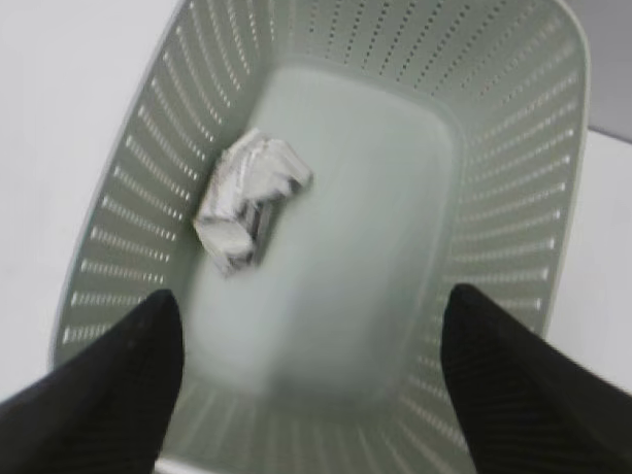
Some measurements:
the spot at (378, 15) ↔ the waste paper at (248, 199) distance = 4.0 inches.
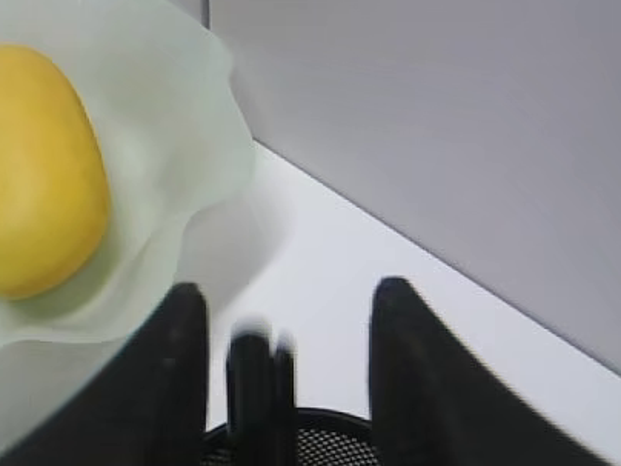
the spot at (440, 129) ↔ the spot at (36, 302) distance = 7.6 inches.
